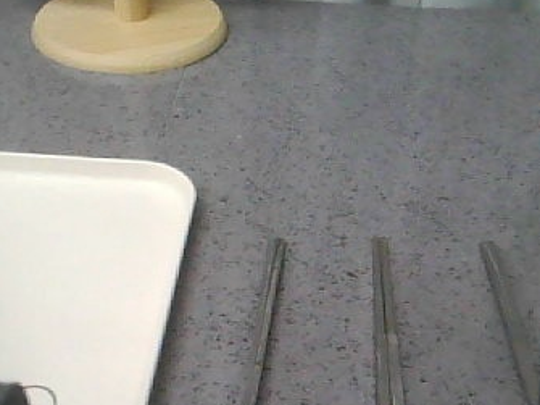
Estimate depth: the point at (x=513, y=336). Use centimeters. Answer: 37 centimeters
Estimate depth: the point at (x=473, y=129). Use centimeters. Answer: 53 centimeters
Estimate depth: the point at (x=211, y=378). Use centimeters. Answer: 35 centimeters
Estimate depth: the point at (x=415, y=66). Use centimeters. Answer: 60 centimeters
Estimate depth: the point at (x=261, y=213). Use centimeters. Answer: 45 centimeters
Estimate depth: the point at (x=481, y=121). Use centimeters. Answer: 54 centimeters
